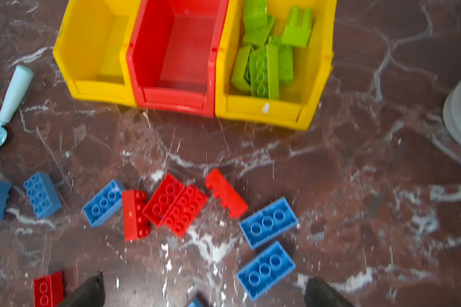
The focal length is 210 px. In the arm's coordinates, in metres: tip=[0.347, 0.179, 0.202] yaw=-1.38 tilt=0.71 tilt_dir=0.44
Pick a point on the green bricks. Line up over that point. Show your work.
Green bricks: at (262, 68)
Where the gripper would land: (232, 240)
Offset right in the image: about 0.048 m
Offset up in the image: about 0.207 m
Image right, in the arm's axes = (cos(yaw), sin(yaw)) = (cos(-1.38), sin(-1.38)) = (0.190, -0.982)
Image up, in the arm's axes = (-sin(yaw), cos(yaw)) = (0.982, 0.190)
Move = offset right * image right + offset up * image up = 0.048 * (0.190, -0.982) + 0.207 * (0.982, 0.190) = (0.212, -0.008) m
Target = tip + move = (0.347, 0.179) + (0.212, -0.008) = (0.559, 0.171) m
Distance to move = sqrt(0.212^2 + (-0.008)^2) = 0.212 m
Lined up before moving (within 0.02 m)? 0.212 >= 0.02, so no
